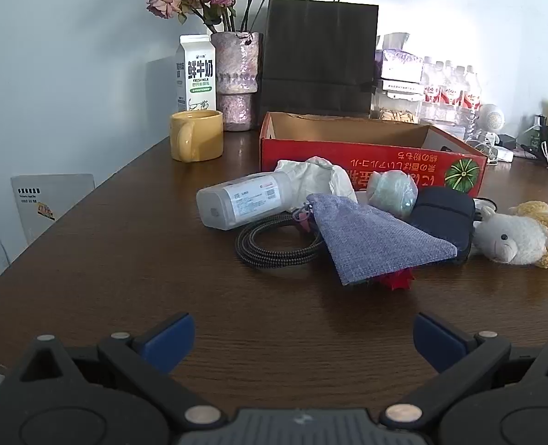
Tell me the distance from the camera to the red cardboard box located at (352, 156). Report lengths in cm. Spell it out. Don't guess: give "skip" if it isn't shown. forty-three centimetres
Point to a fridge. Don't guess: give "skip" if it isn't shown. skip
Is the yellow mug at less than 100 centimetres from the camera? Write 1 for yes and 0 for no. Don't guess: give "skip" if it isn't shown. 1
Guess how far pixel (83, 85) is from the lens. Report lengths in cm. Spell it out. eighty-eight centimetres
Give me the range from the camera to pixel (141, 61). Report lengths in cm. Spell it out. eighty-four centimetres
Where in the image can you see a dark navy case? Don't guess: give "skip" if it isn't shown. (441, 218)
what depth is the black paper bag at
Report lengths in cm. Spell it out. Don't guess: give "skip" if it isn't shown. seventy-two centimetres
